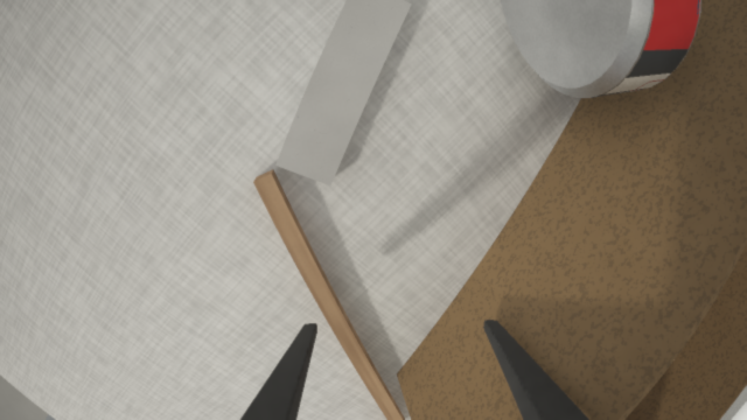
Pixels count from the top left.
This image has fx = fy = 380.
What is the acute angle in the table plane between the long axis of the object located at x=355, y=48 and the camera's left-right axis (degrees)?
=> 66°.
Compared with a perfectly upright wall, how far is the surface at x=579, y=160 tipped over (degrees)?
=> 0°.
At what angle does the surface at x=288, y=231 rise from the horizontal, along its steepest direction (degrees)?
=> 0°.
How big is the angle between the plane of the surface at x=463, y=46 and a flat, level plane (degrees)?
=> 0°.
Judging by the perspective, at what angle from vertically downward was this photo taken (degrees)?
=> 21°.
